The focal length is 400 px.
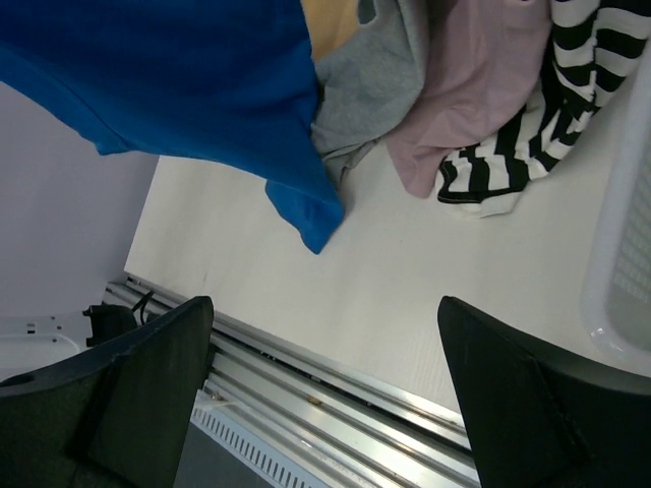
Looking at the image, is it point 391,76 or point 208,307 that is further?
point 391,76

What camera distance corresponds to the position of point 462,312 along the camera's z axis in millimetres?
123

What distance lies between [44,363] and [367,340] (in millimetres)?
409

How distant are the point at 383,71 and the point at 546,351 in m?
0.425

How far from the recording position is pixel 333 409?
463mm

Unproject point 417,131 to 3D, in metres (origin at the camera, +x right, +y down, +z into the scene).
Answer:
(0.101, -0.134, 0.455)

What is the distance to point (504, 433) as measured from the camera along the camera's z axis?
0.308ft

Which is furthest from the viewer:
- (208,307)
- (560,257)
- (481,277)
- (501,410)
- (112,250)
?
(112,250)

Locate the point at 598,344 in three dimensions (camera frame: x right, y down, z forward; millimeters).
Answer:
(162, 58, 238)

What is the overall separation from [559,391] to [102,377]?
0.085 metres

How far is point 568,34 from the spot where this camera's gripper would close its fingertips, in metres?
0.217

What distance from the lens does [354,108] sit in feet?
1.594

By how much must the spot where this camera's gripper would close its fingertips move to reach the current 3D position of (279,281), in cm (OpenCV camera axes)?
(-6.8, 2.6, 40.6)

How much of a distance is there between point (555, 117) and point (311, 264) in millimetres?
317

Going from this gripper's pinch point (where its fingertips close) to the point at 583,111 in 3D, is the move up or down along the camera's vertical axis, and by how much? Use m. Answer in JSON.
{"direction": "up", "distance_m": 0.119}

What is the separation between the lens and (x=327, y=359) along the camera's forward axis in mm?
479

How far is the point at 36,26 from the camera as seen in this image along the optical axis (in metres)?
0.293

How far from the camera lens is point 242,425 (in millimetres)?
534

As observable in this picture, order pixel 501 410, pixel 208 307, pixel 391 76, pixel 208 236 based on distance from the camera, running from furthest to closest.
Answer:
pixel 208 236, pixel 391 76, pixel 208 307, pixel 501 410

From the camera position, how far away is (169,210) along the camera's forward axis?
0.777 m

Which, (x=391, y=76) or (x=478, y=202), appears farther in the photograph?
(x=391, y=76)

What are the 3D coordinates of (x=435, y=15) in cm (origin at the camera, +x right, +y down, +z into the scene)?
(10.6, -23.1, 39.2)

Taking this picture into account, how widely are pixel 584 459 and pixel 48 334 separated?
0.585 m

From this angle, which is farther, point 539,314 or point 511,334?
point 539,314

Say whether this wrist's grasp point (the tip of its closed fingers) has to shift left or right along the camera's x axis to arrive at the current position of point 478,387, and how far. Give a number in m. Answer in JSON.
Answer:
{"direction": "right", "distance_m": 0.043}

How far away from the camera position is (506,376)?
93 mm

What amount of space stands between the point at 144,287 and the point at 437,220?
0.614m
